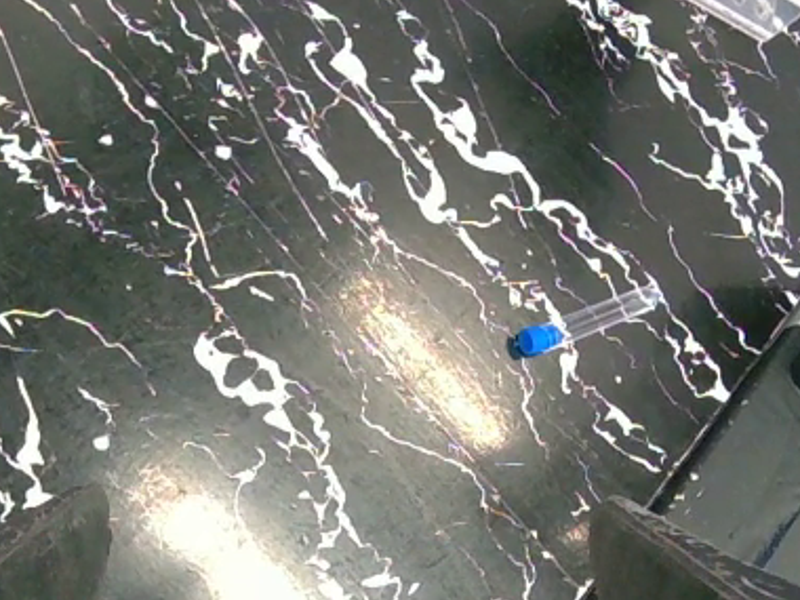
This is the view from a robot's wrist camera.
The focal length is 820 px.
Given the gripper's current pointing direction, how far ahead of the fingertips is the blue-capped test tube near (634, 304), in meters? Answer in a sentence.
The forward offset of the blue-capped test tube near (634, 304) from the gripper's fingertips along the gripper's axis is 0.232 meters.
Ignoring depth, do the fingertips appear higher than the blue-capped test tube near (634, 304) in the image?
No.
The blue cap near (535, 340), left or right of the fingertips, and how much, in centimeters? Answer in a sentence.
Seen from the wrist camera, the blue cap near (535, 340) is offset from the fingertips by 8.1 centimeters to the right.
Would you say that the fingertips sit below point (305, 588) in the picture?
No.
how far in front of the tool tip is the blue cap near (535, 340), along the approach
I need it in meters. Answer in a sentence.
The forward offset of the blue cap near (535, 340) from the gripper's fingertips along the gripper's axis is 0.191 meters.
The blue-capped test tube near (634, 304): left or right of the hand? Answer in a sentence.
To line up with the blue-capped test tube near (634, 304), the gripper must shift right.
